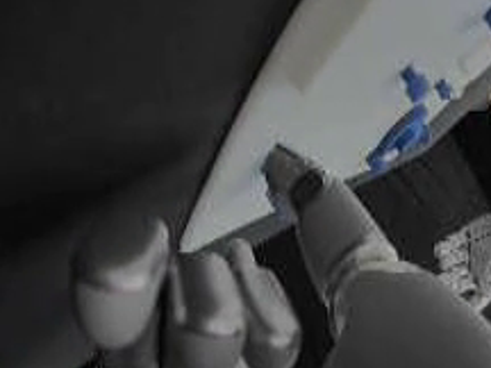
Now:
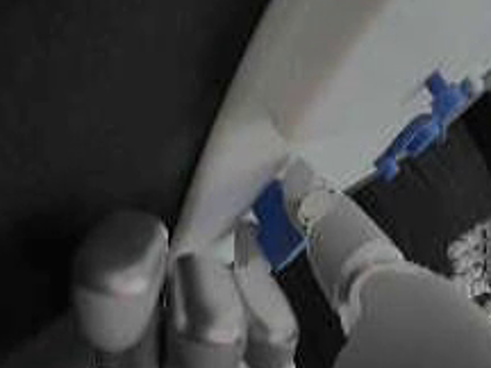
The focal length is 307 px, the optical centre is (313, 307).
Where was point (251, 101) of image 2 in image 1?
[283, 71]
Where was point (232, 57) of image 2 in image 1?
[273, 42]
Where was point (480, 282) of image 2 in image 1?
[466, 280]
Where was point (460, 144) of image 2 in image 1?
[449, 155]
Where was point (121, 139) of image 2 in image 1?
[203, 81]
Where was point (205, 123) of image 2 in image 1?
[249, 86]
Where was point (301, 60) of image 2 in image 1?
[317, 45]
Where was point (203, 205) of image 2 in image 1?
[238, 151]
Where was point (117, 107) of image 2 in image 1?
[207, 58]
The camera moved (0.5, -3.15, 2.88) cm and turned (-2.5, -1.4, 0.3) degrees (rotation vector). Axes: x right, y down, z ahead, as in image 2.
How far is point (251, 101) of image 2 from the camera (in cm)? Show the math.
Match in image 1: (283, 71)
Lens distortion: too large to triangulate
Depth ≈ 5.9 cm
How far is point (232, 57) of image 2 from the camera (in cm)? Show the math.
Match in image 1: (273, 42)
Lens distortion: too large to triangulate
Depth ≈ 5.3 cm
